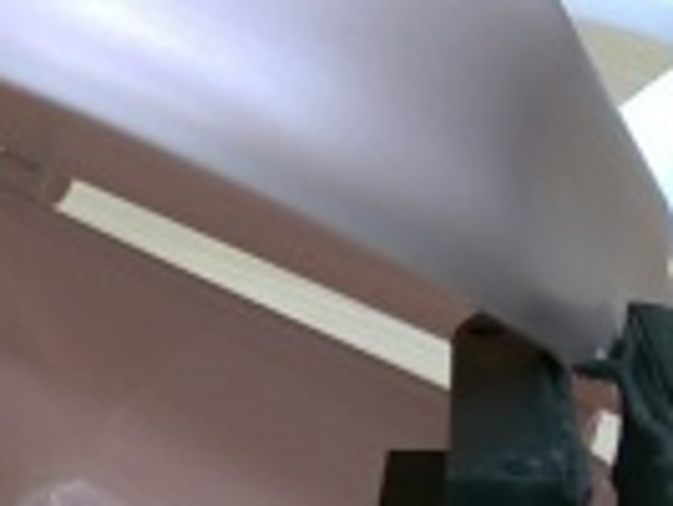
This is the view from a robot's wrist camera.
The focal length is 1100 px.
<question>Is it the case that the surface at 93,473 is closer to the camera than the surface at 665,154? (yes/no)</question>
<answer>No</answer>
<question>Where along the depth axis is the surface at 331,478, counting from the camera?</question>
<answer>About 285 mm</answer>
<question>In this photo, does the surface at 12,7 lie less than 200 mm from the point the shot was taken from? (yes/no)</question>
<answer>Yes</answer>
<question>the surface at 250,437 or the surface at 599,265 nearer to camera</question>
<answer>The surface at 599,265</answer>
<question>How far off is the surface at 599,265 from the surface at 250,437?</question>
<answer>About 215 mm</answer>
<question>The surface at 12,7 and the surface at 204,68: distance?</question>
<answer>About 14 mm</answer>
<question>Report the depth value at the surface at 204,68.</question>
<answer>About 75 mm</answer>
